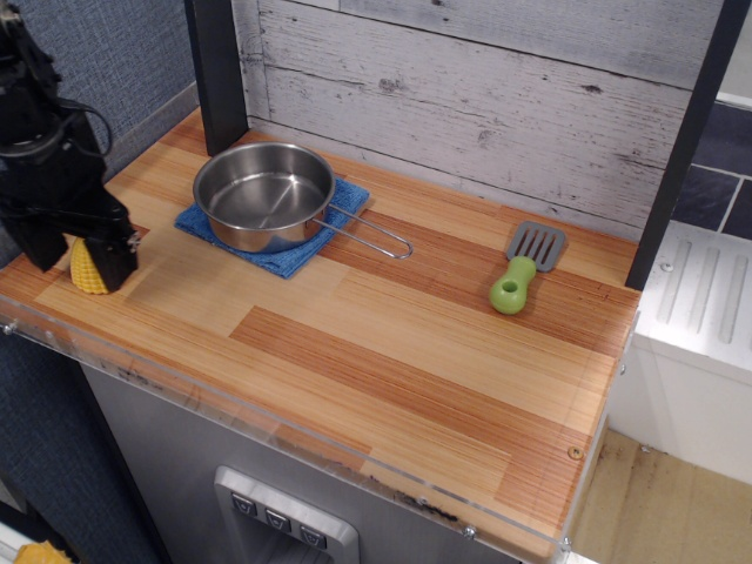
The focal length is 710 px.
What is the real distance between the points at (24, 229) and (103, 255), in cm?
6.4
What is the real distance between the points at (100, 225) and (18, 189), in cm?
5.0
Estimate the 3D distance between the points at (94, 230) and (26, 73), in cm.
9.4
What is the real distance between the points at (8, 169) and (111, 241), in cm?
6.7
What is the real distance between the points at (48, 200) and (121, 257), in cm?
5.9
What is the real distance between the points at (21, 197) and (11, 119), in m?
0.06
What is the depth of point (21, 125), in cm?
37.5
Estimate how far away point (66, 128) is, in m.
0.40
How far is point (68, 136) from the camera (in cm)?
40.4
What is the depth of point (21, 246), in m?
0.46
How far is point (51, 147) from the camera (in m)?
0.39
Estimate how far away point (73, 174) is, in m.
0.42
